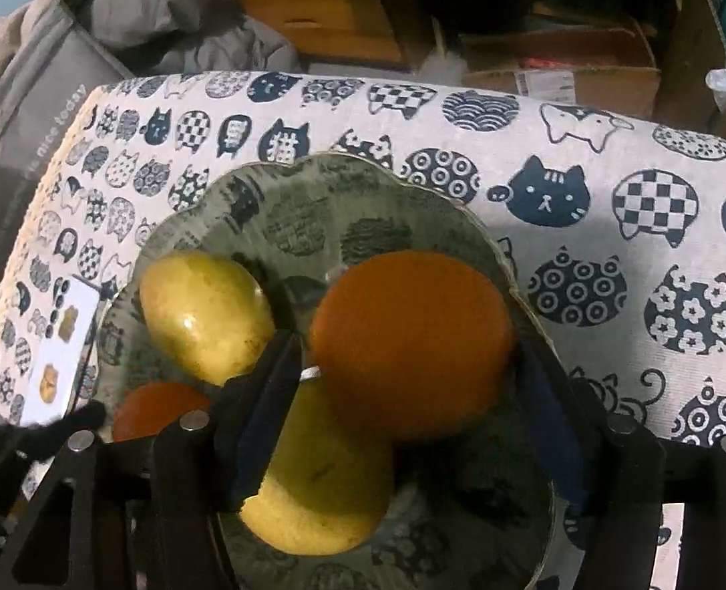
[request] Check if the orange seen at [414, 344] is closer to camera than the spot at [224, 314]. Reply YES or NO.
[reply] YES
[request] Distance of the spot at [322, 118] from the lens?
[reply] 227mm
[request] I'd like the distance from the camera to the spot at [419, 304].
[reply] 107mm
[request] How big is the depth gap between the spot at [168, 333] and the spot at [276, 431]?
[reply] 85mm
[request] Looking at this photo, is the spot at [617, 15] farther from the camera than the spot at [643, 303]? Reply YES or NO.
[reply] YES
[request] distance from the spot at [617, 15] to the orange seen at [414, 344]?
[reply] 633mm
